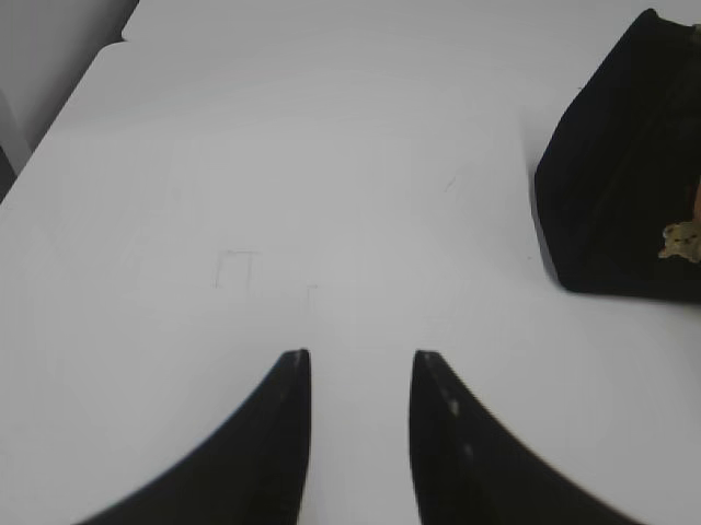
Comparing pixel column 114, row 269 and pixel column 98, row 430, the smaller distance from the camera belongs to pixel column 98, row 430.
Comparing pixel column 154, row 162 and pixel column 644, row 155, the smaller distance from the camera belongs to pixel column 644, row 155.
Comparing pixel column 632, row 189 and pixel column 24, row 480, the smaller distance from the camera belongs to pixel column 24, row 480.
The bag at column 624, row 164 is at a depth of 29.7 cm.
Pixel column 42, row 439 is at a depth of 26.1 cm.
